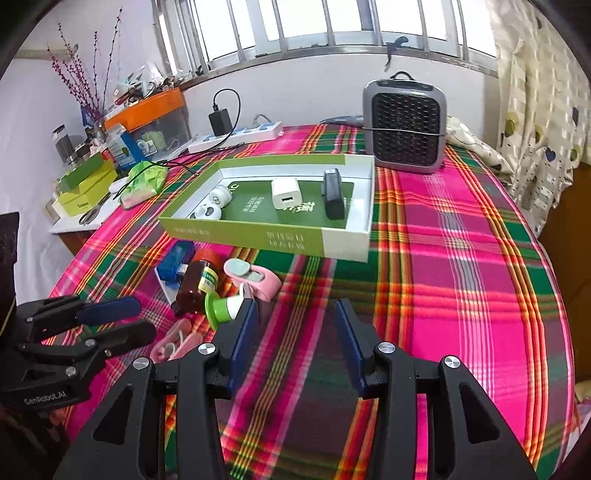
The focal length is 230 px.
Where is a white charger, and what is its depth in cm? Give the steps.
Pixel: (286, 194)
Opposite edges: (272, 195), (300, 190)
Span in the image = √((300 − 272)² + (195 − 190)²) = 28 px
Actual span ≈ 3.2 cm
Depth = focal length × actual span ÷ span in the image = 230 × 3.2 ÷ 28 = 26.3 cm
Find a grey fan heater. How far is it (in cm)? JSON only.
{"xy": [404, 125], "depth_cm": 23.7}
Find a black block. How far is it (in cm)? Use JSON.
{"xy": [334, 199], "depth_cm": 21.6}
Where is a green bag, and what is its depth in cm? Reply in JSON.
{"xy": [144, 181], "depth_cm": 36.1}
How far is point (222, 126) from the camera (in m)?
0.489
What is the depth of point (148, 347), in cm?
15.8
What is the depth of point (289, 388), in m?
0.127
